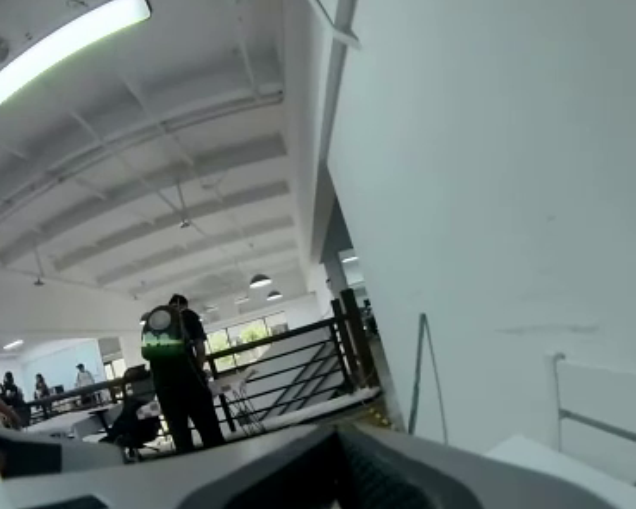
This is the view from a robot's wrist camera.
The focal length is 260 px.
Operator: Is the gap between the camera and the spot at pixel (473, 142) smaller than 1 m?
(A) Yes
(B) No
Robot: (A) Yes
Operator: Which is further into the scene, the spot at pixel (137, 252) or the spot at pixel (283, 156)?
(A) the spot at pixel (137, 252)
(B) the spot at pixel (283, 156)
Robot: (A) the spot at pixel (137, 252)
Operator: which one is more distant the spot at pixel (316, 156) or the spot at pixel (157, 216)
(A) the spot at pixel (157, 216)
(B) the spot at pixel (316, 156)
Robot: (A) the spot at pixel (157, 216)
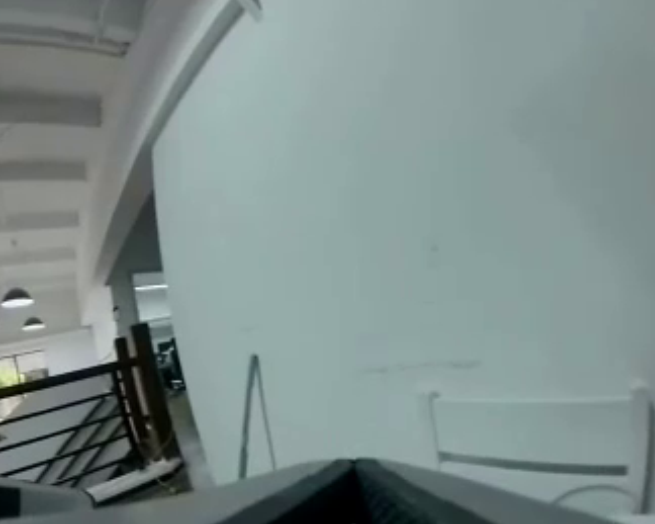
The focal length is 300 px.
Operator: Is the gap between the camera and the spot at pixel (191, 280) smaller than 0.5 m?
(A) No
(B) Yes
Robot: (A) No
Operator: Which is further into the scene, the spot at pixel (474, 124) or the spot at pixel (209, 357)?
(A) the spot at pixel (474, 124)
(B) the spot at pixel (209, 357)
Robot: (B) the spot at pixel (209, 357)
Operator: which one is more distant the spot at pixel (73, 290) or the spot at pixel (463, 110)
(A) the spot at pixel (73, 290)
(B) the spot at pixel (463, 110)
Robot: (A) the spot at pixel (73, 290)
